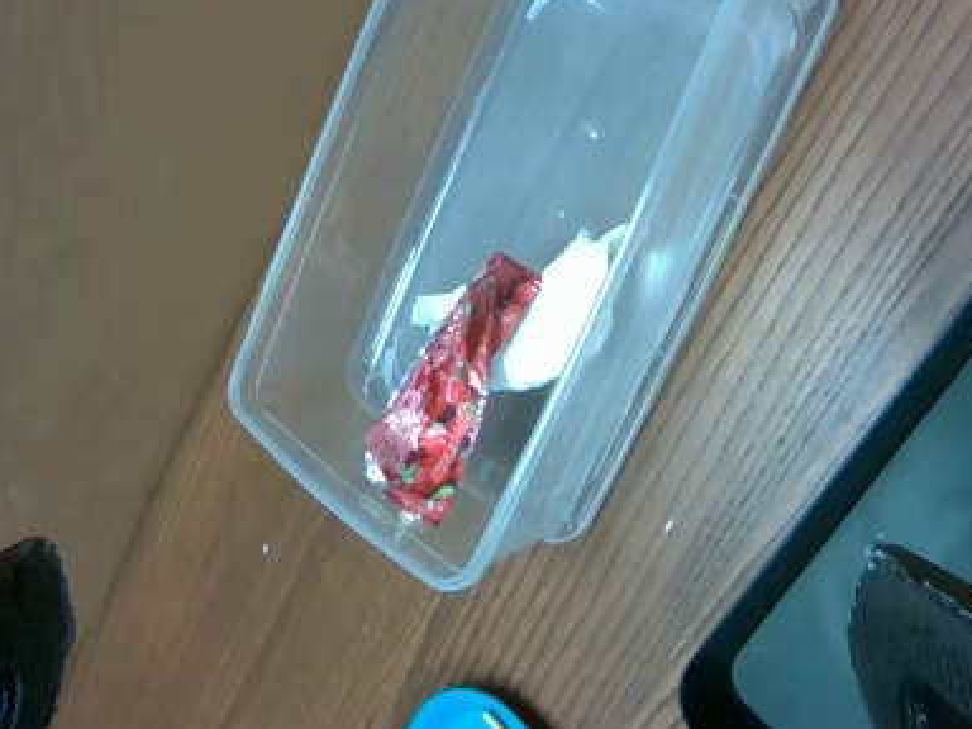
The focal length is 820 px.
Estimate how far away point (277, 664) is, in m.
0.553
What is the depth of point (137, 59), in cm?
45.6
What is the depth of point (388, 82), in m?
0.446
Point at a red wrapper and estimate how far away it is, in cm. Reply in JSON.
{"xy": [421, 439], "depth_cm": 40.9}
